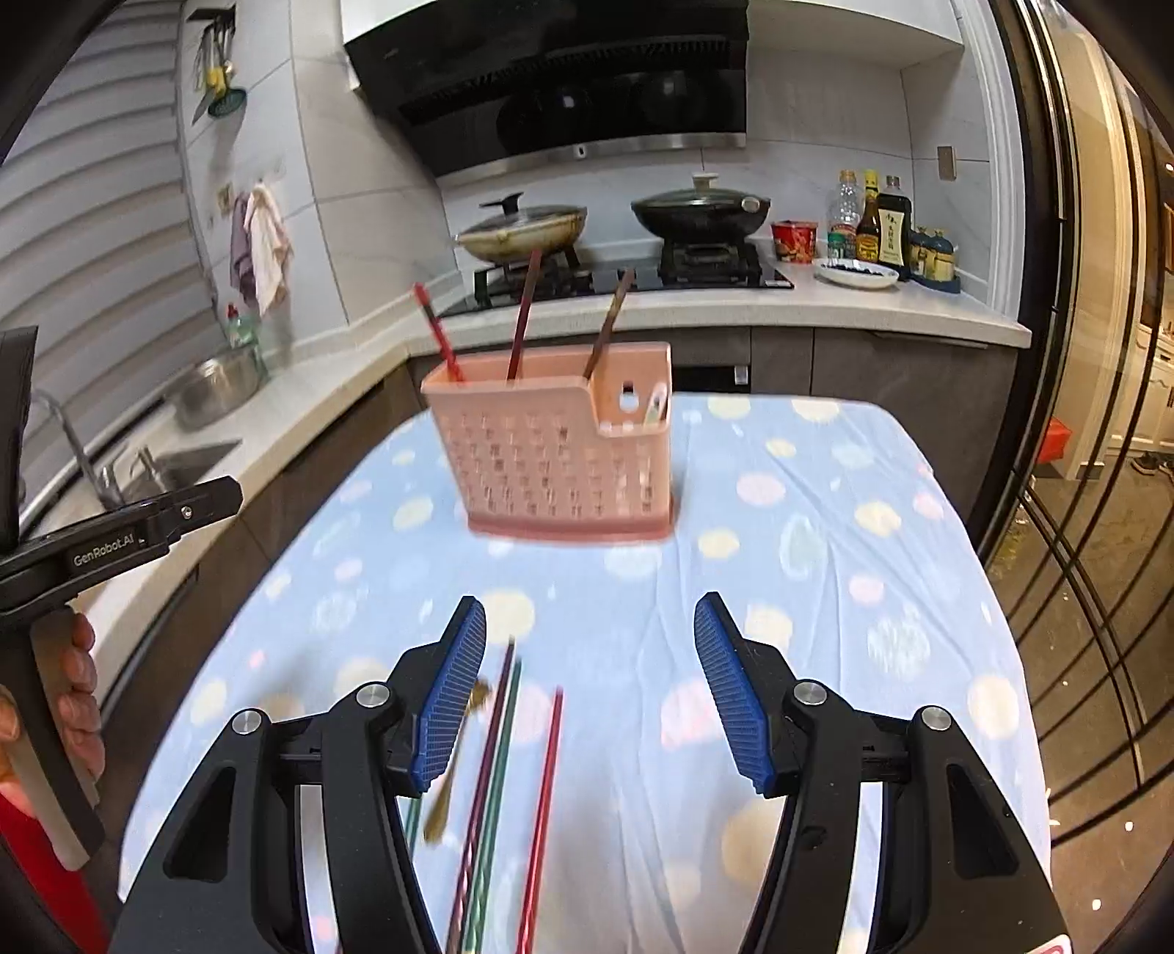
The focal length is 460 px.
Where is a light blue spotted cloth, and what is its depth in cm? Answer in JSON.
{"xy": [793, 529], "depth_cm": 35.6}
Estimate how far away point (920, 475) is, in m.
0.382
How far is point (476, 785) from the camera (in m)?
0.222
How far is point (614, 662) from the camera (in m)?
0.286
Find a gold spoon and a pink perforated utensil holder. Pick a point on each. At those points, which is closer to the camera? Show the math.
Gold spoon: pixel (436, 825), depth ≈ 20.2 cm
Pink perforated utensil holder: pixel (558, 459), depth ≈ 33.6 cm
Depths: 20.2 < 33.6
Closer to the camera: gold spoon
